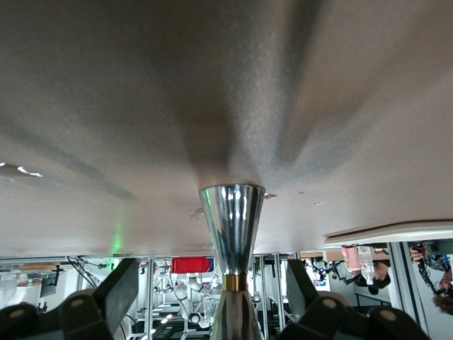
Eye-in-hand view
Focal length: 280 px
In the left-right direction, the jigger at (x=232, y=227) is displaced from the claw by 1.2 centimeters right.
